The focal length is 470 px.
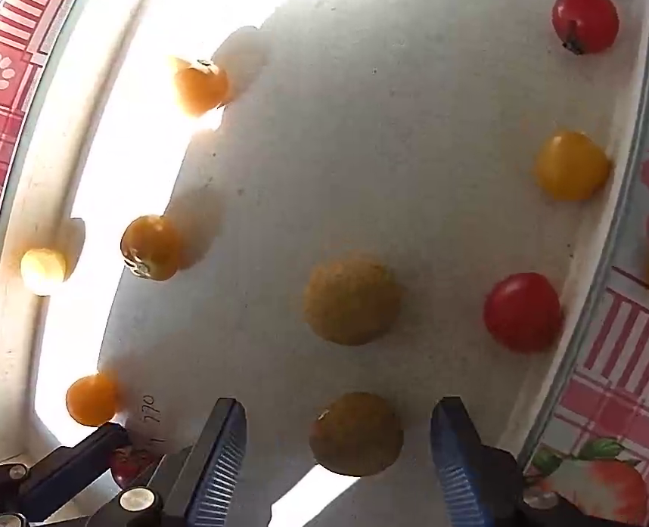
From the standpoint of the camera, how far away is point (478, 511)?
7.3 cm

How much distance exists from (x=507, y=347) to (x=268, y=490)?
9.5cm

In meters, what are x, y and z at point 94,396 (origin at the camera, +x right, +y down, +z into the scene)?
(-0.092, 0.052, 0.164)

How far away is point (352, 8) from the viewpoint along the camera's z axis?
0.15 m

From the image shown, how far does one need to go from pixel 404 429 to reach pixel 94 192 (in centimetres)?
15.6

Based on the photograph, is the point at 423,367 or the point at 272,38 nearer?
the point at 423,367

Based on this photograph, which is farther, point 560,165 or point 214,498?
point 560,165

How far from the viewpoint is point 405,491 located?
0.439ft

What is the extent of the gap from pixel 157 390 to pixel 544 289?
0.458 ft

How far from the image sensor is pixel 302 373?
0.15 metres

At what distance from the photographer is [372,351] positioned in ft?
0.46

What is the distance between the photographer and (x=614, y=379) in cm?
11.7

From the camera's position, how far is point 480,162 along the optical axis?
13.1 centimetres

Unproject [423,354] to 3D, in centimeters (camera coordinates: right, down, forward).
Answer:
(2.9, 2.7, 13.4)

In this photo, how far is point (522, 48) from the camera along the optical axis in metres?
0.13

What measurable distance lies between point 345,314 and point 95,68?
0.16 meters

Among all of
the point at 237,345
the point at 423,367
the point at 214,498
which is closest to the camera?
the point at 214,498

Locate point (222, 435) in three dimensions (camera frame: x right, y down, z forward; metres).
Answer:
(-0.024, 0.039, 0.100)

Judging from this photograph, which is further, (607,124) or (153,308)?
(153,308)

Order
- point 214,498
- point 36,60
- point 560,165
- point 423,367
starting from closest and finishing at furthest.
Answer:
point 214,498 → point 560,165 → point 423,367 → point 36,60

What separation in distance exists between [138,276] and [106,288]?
0.02 metres

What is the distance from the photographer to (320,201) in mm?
147
